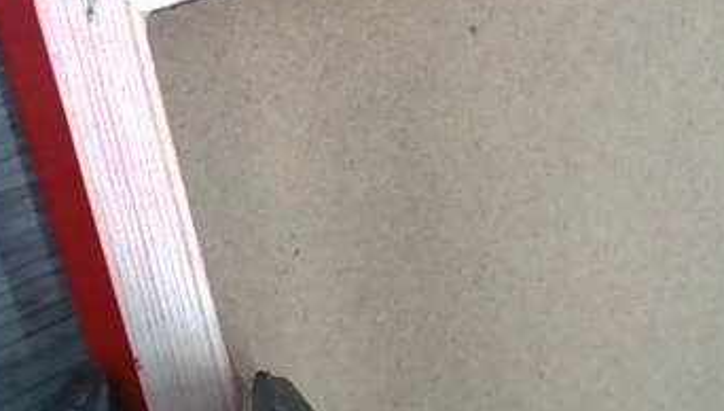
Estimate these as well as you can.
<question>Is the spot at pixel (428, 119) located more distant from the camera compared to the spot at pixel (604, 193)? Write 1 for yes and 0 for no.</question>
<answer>0</answer>
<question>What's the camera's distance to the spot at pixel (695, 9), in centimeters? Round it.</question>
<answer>22</answer>
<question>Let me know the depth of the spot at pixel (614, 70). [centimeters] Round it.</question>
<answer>20</answer>
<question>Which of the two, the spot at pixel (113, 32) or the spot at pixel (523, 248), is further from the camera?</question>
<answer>spot at pixel (523, 248)</answer>
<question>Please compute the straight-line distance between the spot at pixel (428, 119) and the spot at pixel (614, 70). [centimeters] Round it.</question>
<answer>5</answer>
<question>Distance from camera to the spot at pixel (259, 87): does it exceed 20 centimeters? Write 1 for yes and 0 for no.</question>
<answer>0</answer>
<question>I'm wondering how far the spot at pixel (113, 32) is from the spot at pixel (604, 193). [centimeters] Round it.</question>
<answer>12</answer>
